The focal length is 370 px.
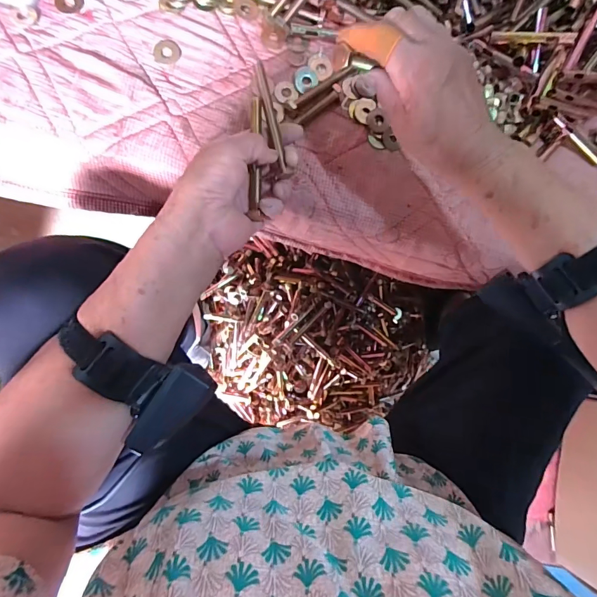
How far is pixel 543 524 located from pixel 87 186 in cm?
109.8

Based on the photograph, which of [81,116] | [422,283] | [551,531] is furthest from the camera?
[551,531]

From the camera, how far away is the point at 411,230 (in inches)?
15.33

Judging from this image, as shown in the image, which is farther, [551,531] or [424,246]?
[551,531]

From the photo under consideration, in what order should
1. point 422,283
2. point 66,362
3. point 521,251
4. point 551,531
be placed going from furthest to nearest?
point 551,531, point 422,283, point 521,251, point 66,362

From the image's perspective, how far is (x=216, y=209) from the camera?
0.908 feet

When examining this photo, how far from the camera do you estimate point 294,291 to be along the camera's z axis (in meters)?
0.652

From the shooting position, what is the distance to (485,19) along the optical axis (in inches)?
16.58

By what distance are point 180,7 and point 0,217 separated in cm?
64.3

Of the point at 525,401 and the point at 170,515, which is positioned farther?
the point at 525,401

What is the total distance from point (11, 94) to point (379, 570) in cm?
48.5

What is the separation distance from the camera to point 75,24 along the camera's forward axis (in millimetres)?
354

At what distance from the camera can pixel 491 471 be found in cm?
43.9

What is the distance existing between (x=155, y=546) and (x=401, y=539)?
16.8 centimetres

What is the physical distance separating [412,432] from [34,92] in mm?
553

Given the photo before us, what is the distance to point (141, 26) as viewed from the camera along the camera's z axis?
1.186 feet

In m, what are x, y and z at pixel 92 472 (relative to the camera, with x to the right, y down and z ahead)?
(-0.148, 0.125, 0.268)

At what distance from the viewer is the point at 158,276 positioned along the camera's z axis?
10.39 inches

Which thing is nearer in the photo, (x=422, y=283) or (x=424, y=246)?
(x=424, y=246)

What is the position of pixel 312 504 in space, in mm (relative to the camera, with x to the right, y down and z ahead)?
(11, 159, 288)

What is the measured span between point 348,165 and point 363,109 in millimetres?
62

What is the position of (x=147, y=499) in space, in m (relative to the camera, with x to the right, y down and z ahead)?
(-0.137, 0.182, 0.338)

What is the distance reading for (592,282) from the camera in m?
0.258
